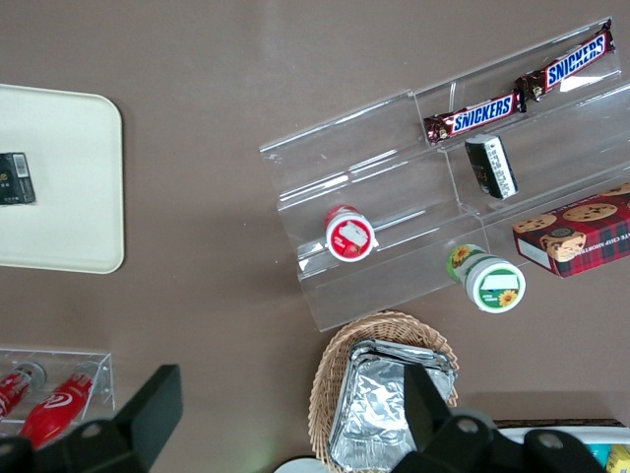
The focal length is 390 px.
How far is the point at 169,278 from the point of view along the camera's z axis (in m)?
0.608

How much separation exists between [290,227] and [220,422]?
14.39 inches

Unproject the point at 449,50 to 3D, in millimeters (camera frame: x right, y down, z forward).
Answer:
(175, -250, 536)

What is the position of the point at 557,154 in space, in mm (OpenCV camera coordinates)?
(344, -115, 572)

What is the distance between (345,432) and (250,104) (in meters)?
0.488

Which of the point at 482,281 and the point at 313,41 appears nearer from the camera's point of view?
the point at 482,281

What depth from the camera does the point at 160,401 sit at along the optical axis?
122mm

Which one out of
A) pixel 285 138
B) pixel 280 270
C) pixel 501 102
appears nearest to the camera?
pixel 501 102

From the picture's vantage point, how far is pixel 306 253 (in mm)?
587

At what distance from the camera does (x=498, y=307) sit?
0.368 metres

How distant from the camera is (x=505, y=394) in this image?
26.40 inches

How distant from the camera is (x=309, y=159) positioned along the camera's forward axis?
1.844ft

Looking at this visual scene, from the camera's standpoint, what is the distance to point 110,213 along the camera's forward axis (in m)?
0.581

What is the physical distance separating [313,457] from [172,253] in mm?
429

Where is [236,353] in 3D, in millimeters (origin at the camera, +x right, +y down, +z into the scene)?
(-138, 196, 640)

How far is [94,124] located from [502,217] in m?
0.563

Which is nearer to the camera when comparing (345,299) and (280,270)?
(345,299)

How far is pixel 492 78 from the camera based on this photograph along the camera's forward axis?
1.786ft

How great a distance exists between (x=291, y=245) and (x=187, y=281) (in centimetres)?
17.3

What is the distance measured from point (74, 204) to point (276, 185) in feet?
0.981

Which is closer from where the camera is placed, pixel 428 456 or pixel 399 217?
pixel 428 456

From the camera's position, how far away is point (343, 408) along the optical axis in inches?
22.34

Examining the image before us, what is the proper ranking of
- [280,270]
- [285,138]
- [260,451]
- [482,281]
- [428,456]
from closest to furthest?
[428,456] → [482,281] → [285,138] → [280,270] → [260,451]
